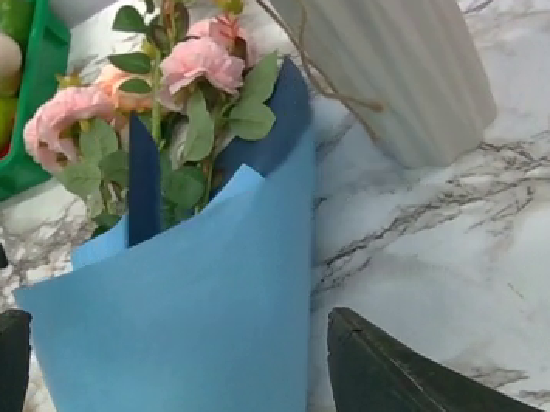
Q: In terms of distance to the camera, which is greater: point <200, 146> or point <366, 54>?
A: point <200, 146>
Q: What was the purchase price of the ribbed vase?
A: The photo cannot tell.
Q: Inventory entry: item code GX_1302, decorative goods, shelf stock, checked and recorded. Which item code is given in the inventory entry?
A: The item code given is GX_1302.
Q: Ranking point <488, 267> and the whitish ribbed vase at <354, 10> by distance from the camera, which comes out farther?
A: point <488, 267>
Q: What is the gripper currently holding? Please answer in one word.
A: Nothing
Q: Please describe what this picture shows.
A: The picture shows pink flowers with green leaves wrapped in blue paper on a white marbled surface, beside a white ribbed vase with twine around it and part of a green container, with dark gripper fingers at the lower edges.
